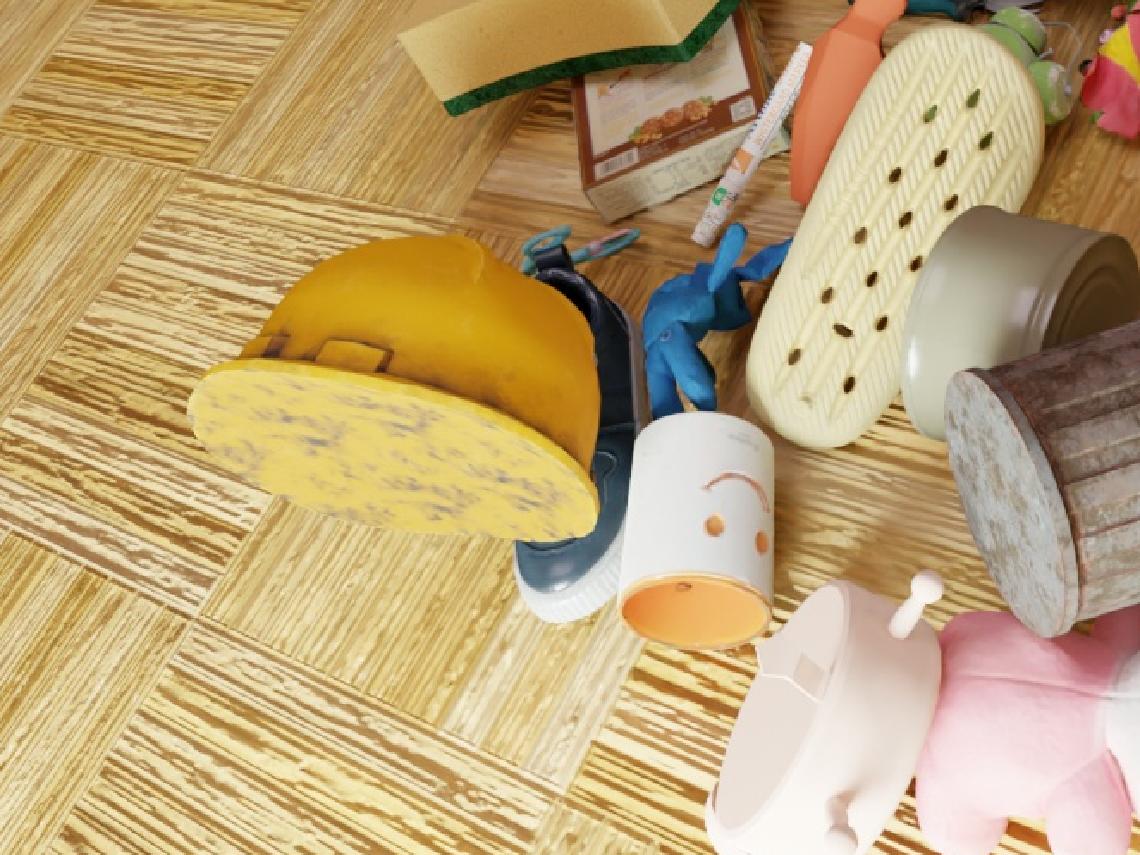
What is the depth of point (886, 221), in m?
0.885
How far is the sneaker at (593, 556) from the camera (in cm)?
94.5
